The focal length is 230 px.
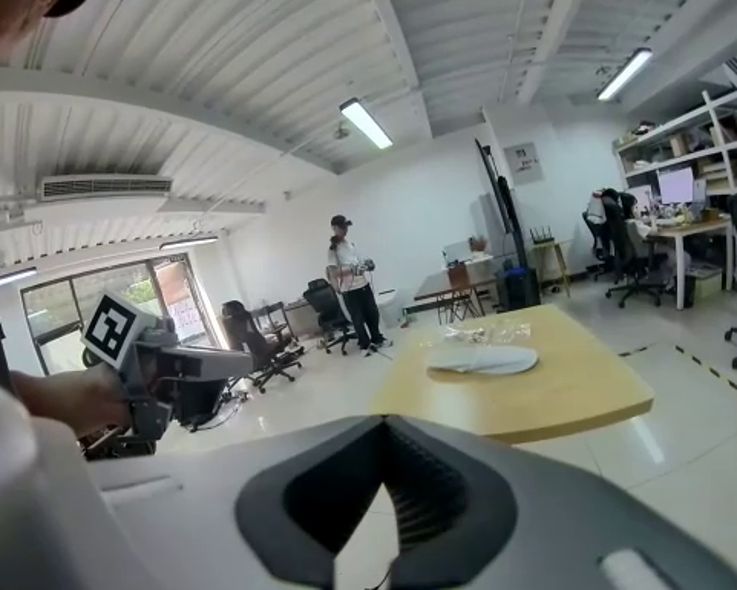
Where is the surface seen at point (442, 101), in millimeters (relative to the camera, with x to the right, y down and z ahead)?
(914, -2561, 2461)

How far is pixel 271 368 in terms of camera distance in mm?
2828

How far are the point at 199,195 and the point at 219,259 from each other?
2210 millimetres

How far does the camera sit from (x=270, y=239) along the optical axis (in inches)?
180.04

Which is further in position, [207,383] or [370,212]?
[370,212]

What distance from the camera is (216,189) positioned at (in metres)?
3.126

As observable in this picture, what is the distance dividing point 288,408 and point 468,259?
2.521 metres

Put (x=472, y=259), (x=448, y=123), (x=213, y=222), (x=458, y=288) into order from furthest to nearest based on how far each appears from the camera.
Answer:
1. (x=213, y=222)
2. (x=448, y=123)
3. (x=472, y=259)
4. (x=458, y=288)

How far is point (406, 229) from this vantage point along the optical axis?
359.9 centimetres

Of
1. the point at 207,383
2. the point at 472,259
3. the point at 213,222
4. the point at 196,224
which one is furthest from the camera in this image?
the point at 213,222

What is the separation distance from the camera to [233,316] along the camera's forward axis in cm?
247.4

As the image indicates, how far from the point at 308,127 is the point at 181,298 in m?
4.397

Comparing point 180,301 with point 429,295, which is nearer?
point 429,295

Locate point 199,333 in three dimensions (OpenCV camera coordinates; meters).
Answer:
(-3.802, 0.828, 4.617)

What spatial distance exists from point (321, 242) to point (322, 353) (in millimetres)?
1992

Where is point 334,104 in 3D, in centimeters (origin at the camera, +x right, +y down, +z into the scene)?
(-40.8, -210.5, 217.3)

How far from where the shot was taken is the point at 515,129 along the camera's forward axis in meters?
2.549

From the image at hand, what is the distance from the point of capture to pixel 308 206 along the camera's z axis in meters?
4.133

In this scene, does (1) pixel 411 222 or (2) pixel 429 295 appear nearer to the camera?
(2) pixel 429 295

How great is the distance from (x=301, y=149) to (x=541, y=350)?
3507 millimetres

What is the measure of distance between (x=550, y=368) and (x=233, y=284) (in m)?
5.903

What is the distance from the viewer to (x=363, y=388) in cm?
208.6

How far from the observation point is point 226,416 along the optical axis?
7.345 ft
